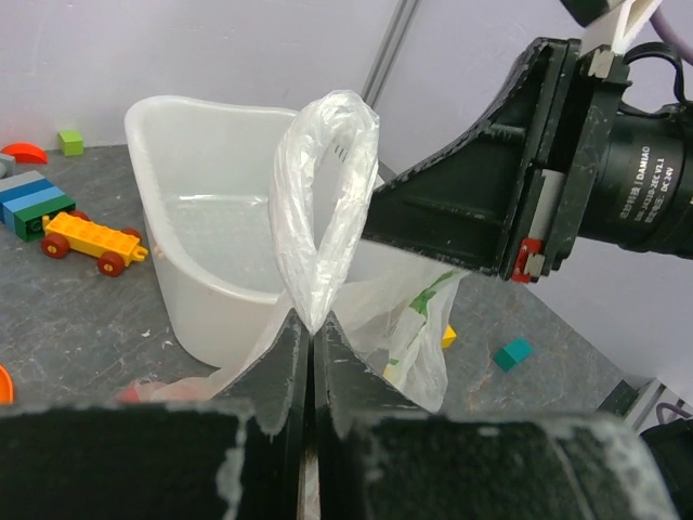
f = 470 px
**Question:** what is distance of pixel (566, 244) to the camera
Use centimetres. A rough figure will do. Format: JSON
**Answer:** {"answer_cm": 19}

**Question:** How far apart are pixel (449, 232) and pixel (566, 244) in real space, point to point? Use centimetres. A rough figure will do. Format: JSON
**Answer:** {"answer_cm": 5}

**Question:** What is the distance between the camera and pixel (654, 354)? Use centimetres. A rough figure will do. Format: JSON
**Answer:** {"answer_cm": 75}

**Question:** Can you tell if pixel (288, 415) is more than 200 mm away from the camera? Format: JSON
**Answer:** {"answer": false}

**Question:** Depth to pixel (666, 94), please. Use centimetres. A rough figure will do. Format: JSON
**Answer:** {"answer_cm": 66}

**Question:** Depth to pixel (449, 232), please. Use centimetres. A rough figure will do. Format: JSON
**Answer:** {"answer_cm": 22}

